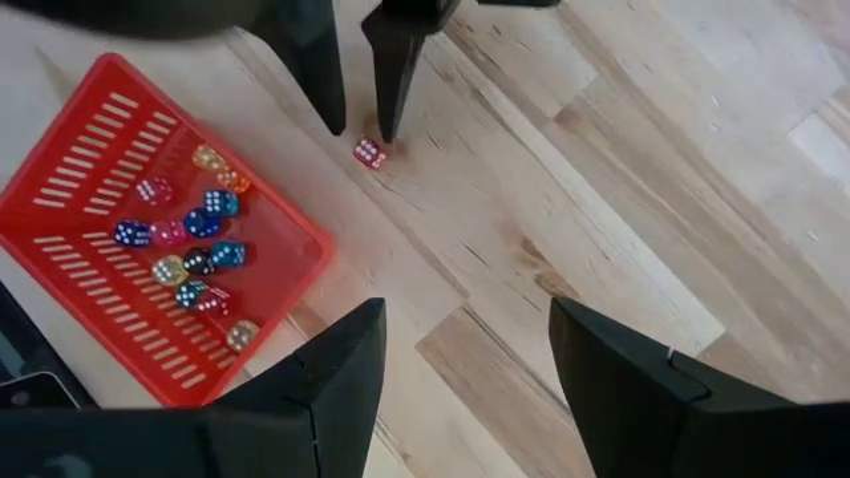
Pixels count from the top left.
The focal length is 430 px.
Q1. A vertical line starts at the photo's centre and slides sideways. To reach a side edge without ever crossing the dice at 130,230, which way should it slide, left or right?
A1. right

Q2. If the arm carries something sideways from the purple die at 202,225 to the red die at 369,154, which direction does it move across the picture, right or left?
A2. right

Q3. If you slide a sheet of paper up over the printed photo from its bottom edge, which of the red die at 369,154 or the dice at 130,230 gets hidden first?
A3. the dice

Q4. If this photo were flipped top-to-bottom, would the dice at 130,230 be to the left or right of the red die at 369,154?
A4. left

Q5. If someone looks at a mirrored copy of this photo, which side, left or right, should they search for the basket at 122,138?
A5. right

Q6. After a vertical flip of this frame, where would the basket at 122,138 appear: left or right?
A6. left

